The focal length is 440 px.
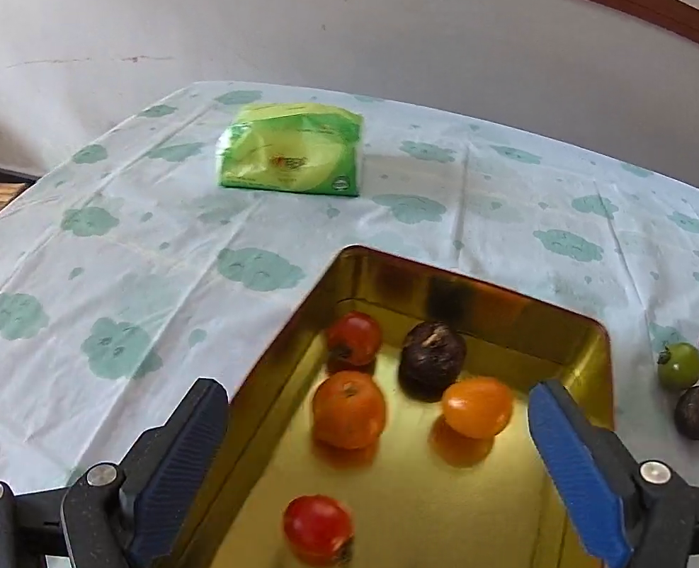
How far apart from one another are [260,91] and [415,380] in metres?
0.519

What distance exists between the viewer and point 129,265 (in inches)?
12.48

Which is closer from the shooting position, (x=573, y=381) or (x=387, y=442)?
(x=387, y=442)

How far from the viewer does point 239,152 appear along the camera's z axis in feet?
1.250

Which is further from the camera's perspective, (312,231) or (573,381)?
(312,231)

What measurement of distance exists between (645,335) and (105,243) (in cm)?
45.8

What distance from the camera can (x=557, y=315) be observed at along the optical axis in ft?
0.798

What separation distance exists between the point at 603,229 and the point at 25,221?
23.62 inches

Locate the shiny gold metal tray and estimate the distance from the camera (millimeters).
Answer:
(590, 353), 242 millimeters

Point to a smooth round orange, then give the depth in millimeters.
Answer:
(476, 407), 217 millimeters

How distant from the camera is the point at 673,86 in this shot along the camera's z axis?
0.602 metres

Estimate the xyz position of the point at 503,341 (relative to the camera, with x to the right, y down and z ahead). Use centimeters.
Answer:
(10.2, 3.9, 27.7)

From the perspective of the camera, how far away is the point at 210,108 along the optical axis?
1.829 feet

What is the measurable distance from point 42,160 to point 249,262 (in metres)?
1.475

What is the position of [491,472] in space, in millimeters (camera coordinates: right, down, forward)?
(76, 104, 215)

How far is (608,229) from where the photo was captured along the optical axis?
0.403 metres

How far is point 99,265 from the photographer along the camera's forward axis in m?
0.314

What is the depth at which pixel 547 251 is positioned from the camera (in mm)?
365
